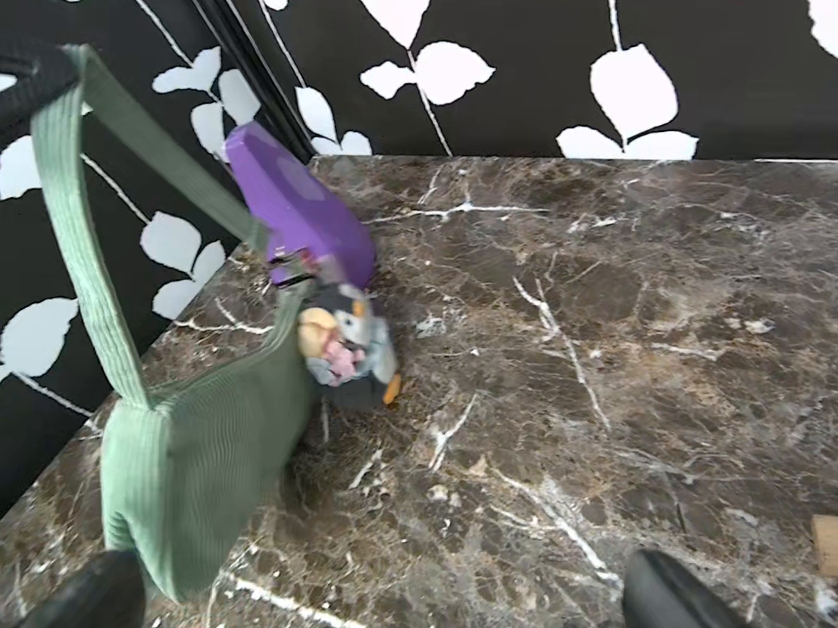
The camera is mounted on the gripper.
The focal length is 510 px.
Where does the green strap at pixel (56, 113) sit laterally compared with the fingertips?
For the green strap at pixel (56, 113): 139 millimetres to the left.

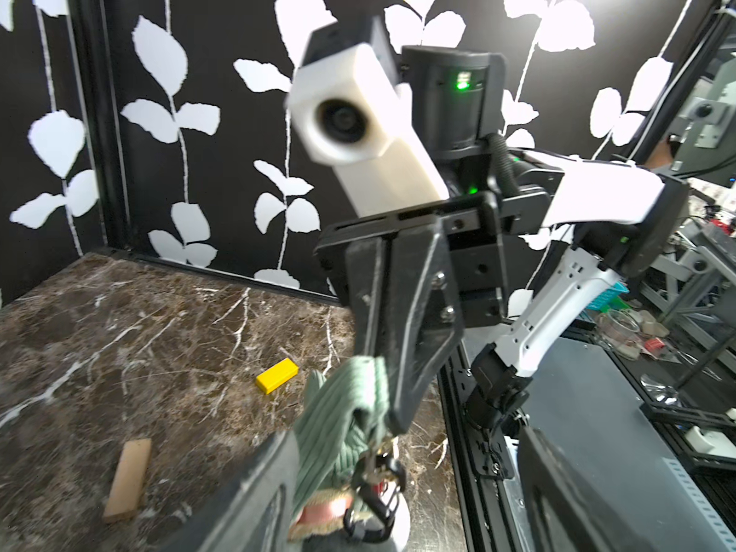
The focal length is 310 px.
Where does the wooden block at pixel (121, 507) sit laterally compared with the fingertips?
For the wooden block at pixel (121, 507): 298 millimetres to the left.

